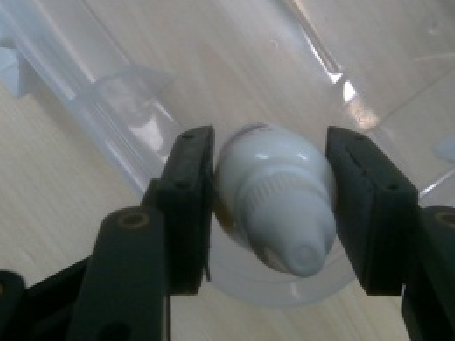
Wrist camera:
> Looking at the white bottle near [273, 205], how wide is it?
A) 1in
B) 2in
A) 1in
